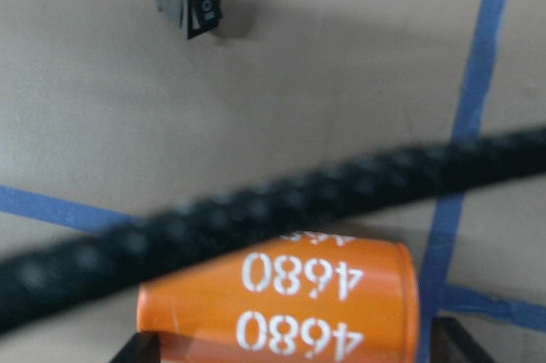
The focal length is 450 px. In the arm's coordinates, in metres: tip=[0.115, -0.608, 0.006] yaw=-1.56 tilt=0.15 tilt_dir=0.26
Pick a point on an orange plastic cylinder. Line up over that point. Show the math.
Orange plastic cylinder: pixel (280, 317)
Where the gripper would land: (288, 329)
Offset right in the image ~ -0.003 m
Offset up in the image ~ 0.013 m
Image right, in the arm's axes = (cos(yaw), sin(yaw)) = (cos(-1.56), sin(-1.56)) = (0.011, -1.000)
Image up, in the arm's axes = (-sin(yaw), cos(yaw)) = (1.000, 0.011)
Move = offset right * image right + offset up * image up = -0.003 * (0.011, -1.000) + 0.013 * (1.000, 0.011) = (0.013, 0.003) m
Target = tip + move = (0.115, -0.608) + (0.013, 0.003) = (0.128, -0.605) m
Distance to move = sqrt(0.013**2 + 0.003**2) = 0.013 m
Lined up already (within 0.02 m)? 0.013 < 0.02, so yes
